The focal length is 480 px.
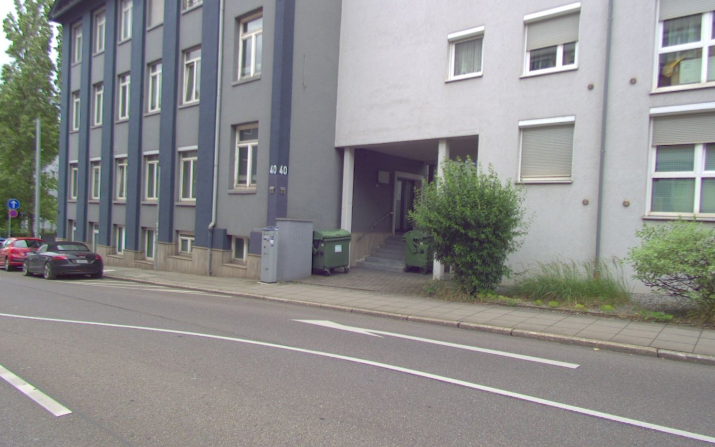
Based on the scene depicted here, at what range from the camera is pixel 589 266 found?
1000cm

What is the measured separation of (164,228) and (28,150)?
2381cm

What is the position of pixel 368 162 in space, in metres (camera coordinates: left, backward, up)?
(-0.44, -18.59, 2.32)

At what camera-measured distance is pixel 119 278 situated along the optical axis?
1744cm

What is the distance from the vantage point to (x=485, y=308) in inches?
389

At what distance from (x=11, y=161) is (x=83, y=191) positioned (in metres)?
15.0

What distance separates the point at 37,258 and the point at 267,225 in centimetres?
908

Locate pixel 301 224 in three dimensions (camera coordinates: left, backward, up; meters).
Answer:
(1.76, -14.94, -0.02)

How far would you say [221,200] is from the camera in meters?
17.1

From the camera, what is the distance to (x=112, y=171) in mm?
23041

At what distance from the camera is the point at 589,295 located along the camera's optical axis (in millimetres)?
9853

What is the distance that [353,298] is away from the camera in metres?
11.7

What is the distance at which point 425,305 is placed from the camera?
1031 cm

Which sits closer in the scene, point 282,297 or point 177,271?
point 282,297

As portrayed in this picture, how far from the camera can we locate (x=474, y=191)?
10660mm

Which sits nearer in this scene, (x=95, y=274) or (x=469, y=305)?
(x=469, y=305)

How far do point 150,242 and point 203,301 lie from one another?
37.2ft

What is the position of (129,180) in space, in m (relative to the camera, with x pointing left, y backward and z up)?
(10.39, -21.51, 1.92)

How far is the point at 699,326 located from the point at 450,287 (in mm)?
4490

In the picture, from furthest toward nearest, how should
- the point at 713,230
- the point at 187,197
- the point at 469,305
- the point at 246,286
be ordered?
the point at 187,197
the point at 246,286
the point at 469,305
the point at 713,230

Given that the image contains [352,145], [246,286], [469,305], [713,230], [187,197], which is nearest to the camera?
[713,230]

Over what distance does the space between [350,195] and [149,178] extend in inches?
401

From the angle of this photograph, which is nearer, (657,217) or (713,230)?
(713,230)
